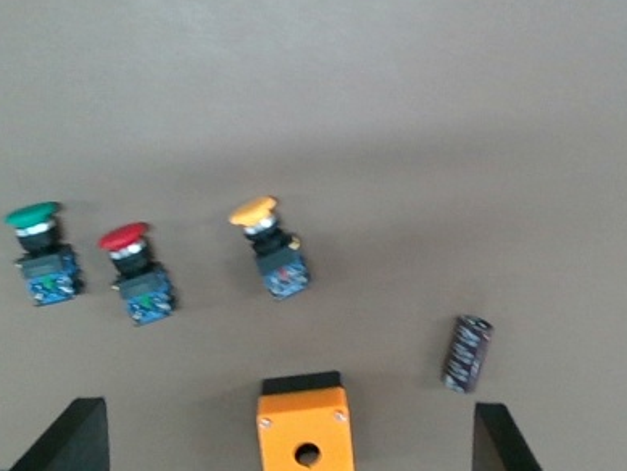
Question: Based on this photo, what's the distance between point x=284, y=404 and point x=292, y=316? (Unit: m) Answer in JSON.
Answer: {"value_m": 0.073}

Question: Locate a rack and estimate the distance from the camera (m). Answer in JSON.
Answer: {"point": null, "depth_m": null}

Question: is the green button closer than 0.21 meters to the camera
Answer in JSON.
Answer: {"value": false}

